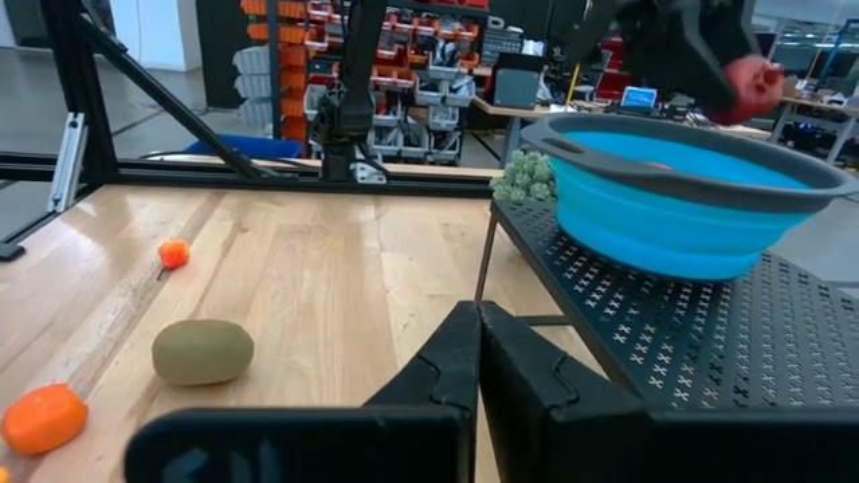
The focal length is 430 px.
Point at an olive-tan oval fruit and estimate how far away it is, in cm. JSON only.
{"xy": [201, 348], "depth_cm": 32.4}
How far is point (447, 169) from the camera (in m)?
0.877
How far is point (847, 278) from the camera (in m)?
2.617
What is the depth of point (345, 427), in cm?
3.4
